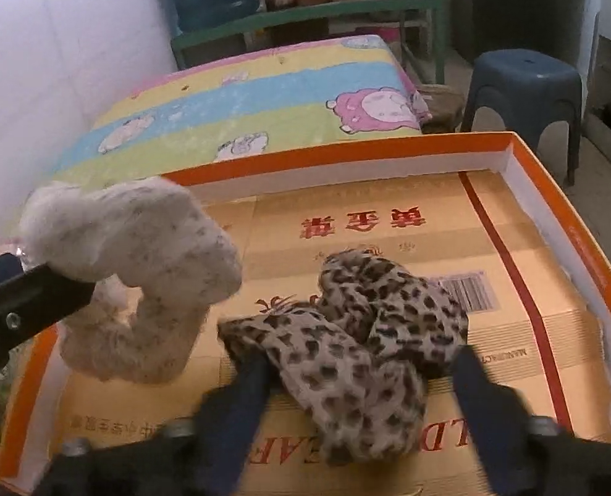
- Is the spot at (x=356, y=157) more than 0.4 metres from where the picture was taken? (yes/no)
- no
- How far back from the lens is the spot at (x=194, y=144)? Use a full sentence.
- From where the picture was taken, the spot at (x=194, y=144) is about 0.378 metres away.
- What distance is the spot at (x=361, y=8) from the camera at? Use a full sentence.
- The camera sees the spot at (x=361, y=8) at a depth of 0.922 metres.
